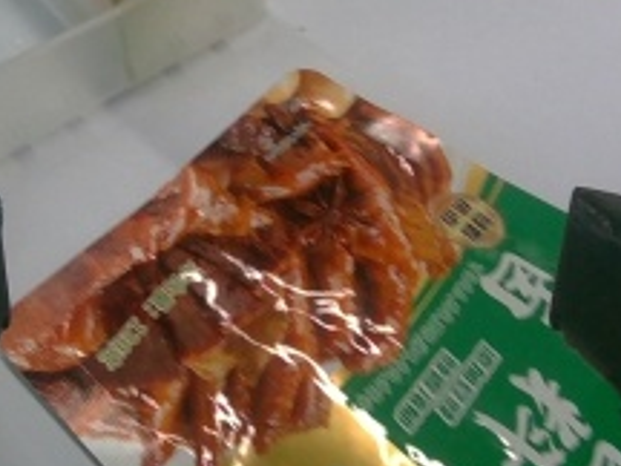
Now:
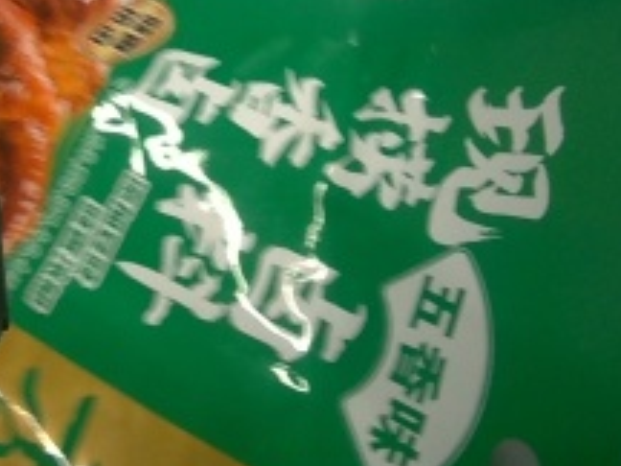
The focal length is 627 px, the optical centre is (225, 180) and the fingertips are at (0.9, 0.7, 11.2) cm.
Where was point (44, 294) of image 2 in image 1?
[407, 416]
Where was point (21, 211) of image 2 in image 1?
[384, 340]
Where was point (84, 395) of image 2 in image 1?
out of view
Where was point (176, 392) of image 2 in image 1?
out of view
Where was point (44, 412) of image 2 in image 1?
out of view
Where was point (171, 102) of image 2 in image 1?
[517, 297]
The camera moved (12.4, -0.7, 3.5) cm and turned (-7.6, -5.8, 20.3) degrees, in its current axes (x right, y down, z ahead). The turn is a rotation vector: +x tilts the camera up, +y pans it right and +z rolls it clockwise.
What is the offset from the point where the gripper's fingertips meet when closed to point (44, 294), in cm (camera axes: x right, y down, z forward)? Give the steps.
Same point in image 1: (407, 416)
Lens distortion: small
Corrected for the turn = (407, 416) rotated by (7.6, 5.8, -20.3) degrees = (527, 246)
Parallax in x = 527 - 44 = 483 px
Pixels from centre = 527 - 225 = 302 px
Depth = (focal length · move right - pixels from centre · move ahead) / parallax = (627 · 12.4 - 302 · 3.5) / 483 = (7774.8 - 1057) / 483 = 6717.8 / 483 = 13.9 cm
Right of the camera = (x - centre x) · depth / focal length = (44 - 225) · 13.9 / 627 = -4.0 cm
Down from the camera = (y - centre y) · depth / focal length = (294 - 180) · 13.9 / 627 = 2.5 cm
Offset = (right, down, depth) - fingertips = (-4.0, 2.5, 13.9) - (0.9, 0.7, 11.2) = (-4.9, 1.8, 2.7) cm
Between the fingers? no
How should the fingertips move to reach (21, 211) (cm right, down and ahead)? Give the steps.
Same point in image 1: (384, 340)
Lens distortion: small
Corrected for the turn = (384, 340) rotated by (7.6, 5.8, -20.3) degrees = (481, 183)
Parallax in x = 481 - 21 = 460 px
Pixels from centre = 481 - 225 = 256 px
Depth = (focal length · move right - pixels from centre · move ahead) / parallax = (627 · 12.4 - 256 · 3.5) / 460 = (7774.8 - 896) / 460 = 6878.8 / 460 = 15.0 cm
Right of the camera = (x - centre x) · depth / focal length = (21 - 225) · 15.0 / 627 = -4.9 cm
Down from the camera = (y - centre y) · depth / focal length = (211 - 180) · 15.0 / 627 = 0.7 cm
Offset = (right, down, depth) - fingertips = (-4.9, 0.7, 15.0) - (0.9, 0.7, 11.2) = (-5.8, 0.0, 3.8) cm
Between the fingers? no
